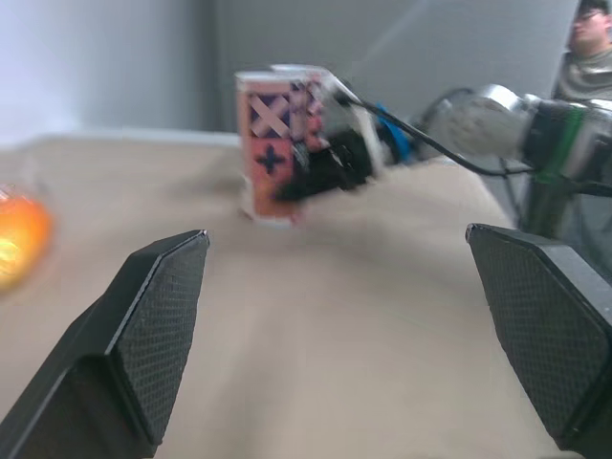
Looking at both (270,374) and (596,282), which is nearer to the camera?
(596,282)

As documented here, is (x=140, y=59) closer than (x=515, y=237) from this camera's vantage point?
No

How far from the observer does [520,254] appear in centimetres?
7.7

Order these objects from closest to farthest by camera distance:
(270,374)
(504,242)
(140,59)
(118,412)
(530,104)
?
(118,412)
(504,242)
(270,374)
(530,104)
(140,59)

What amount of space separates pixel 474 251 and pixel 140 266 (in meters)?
0.082

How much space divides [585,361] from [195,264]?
80mm

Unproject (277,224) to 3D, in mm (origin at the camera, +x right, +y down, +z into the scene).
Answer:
(-33, -4, 417)

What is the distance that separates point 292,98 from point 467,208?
26.2 cm

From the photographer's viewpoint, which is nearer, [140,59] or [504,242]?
[504,242]

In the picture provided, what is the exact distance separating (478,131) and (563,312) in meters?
0.321

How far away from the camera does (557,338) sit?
66 millimetres

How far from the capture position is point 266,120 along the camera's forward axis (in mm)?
347

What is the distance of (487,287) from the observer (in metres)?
0.095

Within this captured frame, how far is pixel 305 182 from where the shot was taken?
1.225ft

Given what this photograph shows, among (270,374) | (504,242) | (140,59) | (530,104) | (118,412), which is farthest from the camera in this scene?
(140,59)

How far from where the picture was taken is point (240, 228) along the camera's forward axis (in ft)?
1.401

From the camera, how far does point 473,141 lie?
0.352 m

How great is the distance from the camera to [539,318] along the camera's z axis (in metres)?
0.071

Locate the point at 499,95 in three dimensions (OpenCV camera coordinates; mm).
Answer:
(173, -120, 336)

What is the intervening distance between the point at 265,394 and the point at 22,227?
0.812ft

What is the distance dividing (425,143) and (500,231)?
306 mm

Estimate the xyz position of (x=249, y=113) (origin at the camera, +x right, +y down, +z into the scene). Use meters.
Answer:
(-0.053, -0.105, 0.345)

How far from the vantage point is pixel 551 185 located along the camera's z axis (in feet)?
1.120
